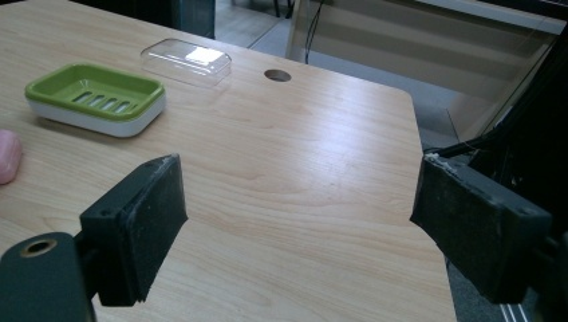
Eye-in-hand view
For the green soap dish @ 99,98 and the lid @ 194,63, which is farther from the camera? the lid
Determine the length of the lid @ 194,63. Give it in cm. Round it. 14 centimetres
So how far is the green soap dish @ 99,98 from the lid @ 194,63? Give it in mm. 142 millimetres
